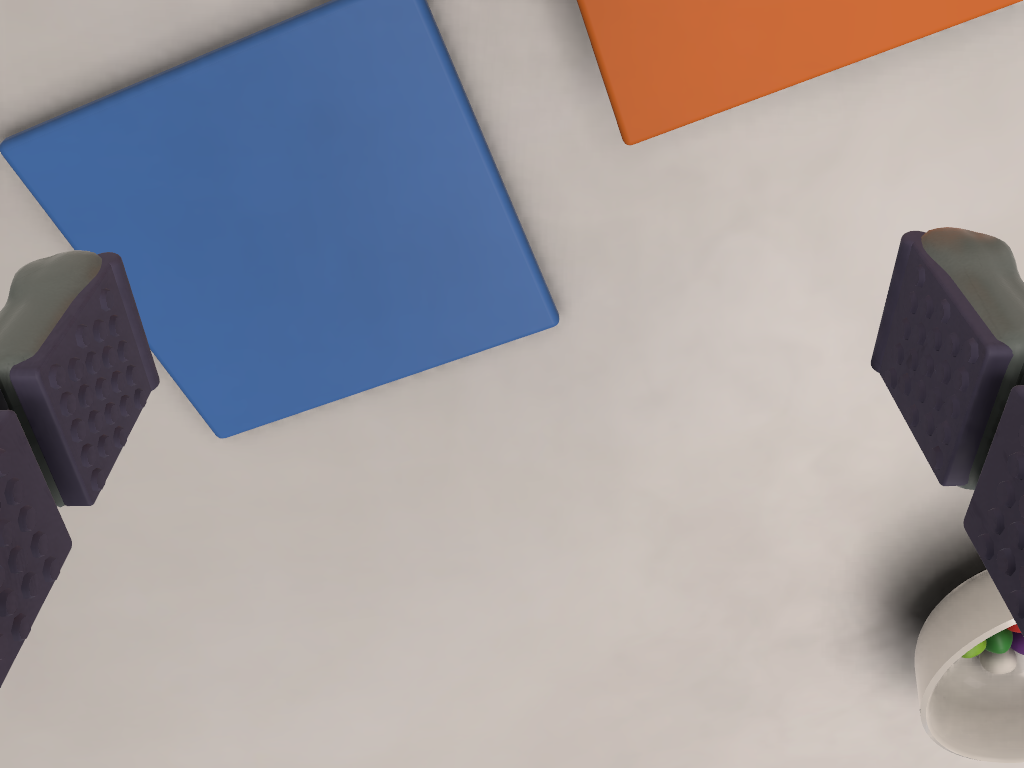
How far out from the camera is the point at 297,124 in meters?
0.296

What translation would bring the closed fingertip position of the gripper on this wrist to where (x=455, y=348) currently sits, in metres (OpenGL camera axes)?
(-0.020, 0.001, -0.210)

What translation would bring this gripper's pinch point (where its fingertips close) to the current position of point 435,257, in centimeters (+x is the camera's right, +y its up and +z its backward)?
(-2.6, 3.1, -18.7)

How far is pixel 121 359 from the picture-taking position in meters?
0.133

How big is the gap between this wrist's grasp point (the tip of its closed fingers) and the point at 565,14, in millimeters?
178

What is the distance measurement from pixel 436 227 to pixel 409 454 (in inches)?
4.25

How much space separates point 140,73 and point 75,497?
0.683 feet

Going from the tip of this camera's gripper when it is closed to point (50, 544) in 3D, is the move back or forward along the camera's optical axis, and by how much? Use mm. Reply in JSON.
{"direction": "back", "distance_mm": 26}

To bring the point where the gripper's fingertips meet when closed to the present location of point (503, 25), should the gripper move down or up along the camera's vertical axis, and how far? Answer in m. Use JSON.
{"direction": "up", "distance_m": 0.095}

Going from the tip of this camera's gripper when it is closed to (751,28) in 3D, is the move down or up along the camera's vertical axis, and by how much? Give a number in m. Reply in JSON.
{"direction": "up", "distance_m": 0.079}

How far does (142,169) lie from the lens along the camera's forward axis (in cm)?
30.2

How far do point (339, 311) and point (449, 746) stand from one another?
11.22 inches

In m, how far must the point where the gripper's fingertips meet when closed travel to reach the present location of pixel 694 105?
0.142

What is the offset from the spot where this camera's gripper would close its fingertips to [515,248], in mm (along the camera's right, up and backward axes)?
(1, 34, -186)

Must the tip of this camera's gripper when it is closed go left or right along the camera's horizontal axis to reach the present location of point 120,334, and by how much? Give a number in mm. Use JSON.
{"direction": "left", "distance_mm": 54}

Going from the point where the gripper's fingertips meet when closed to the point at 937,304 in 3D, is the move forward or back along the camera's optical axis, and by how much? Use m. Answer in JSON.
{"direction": "back", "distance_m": 0.019}

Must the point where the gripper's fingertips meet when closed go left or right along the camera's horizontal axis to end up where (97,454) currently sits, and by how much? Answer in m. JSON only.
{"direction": "left", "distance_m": 0.054}

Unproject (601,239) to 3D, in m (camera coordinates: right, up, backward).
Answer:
(0.031, 0.050, -0.334)

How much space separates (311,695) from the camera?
48.5 centimetres

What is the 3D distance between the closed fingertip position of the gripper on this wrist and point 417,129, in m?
0.175
